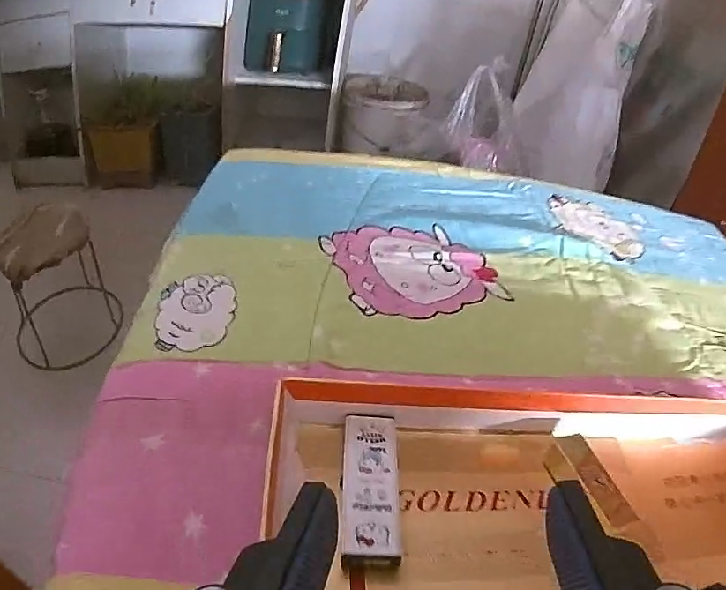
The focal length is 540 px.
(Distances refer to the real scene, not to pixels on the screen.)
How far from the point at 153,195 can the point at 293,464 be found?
5.226ft

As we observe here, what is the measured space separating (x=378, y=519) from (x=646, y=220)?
440 millimetres

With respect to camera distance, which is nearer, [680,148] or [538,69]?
[680,148]

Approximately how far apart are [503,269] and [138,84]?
1.724 metres

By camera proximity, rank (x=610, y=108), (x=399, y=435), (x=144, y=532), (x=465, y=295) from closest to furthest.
(x=144, y=532), (x=399, y=435), (x=465, y=295), (x=610, y=108)

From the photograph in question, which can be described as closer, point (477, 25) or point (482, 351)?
point (482, 351)

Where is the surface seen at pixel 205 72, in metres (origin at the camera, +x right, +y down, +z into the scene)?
(-0.548, -0.755, 1.681)

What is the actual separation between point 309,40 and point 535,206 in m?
1.247

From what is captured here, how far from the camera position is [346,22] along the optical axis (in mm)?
1371

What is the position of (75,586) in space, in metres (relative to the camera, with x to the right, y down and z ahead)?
(-0.129, 0.118, 0.184)

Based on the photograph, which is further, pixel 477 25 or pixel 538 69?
pixel 477 25

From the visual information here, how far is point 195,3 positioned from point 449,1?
0.870 m

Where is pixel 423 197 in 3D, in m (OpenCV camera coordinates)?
(0.052, -0.086, 0.467)

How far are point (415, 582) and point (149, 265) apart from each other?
52.64 inches

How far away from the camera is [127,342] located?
0.993 ft

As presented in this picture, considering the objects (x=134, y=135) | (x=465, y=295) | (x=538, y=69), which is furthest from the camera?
(x=134, y=135)

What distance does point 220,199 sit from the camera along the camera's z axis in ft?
1.430

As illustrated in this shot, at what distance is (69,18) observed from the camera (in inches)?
50.99

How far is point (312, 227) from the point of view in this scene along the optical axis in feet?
1.355

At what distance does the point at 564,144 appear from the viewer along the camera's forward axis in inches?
50.78

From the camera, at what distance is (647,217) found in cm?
50.8

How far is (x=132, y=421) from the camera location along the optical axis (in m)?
0.257

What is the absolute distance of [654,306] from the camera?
0.382 m
